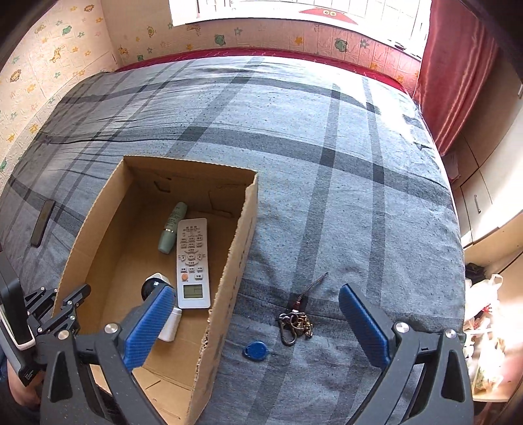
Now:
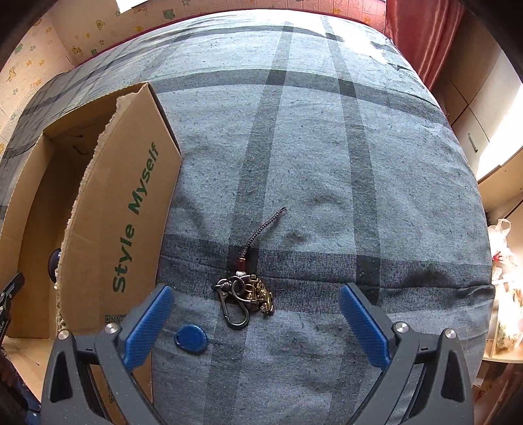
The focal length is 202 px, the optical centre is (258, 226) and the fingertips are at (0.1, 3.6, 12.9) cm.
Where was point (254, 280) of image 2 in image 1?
[303, 316]
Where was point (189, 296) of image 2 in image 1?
[259, 323]
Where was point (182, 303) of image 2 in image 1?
[253, 327]
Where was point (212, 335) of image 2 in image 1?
[271, 349]
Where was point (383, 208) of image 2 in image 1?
[386, 277]
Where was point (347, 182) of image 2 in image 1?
[367, 258]
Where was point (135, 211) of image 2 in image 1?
[239, 266]
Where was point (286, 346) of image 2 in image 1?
[317, 358]
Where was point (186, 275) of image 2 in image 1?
[258, 309]
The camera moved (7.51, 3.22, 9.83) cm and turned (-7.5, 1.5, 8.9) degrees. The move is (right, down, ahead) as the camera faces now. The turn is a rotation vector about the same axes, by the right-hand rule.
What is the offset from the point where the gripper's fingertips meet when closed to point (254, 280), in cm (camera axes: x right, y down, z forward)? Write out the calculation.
Same point in image 1: (303, 316)
Lens distortion: too large to triangulate
Estimated depth ~ 16.9 cm
Right of the camera ~ -0.3 cm
Down from the camera ~ 4.7 cm
From the fingertips = (right, down, depth) - fingertips = (-0.3, 4.7, 16.9) - (0.1, 3.6, 12.9) = (-0.4, 1.1, 4.0) cm
Would the fingertips close on that exact spot? no
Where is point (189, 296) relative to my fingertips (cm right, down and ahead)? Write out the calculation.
Same point in image 1: (259, 323)
Lens distortion: too large to triangulate
Estimated depth ~ 16.9 cm
Right of the camera ~ -6.2 cm
Down from the camera ~ 6.4 cm
From the fingertips = (right, down, depth) - fingertips = (-6.2, 6.4, 16.9) - (0.1, 3.6, 12.9) = (-6.3, 2.8, 4.0) cm
Would the fingertips close on that exact spot? no
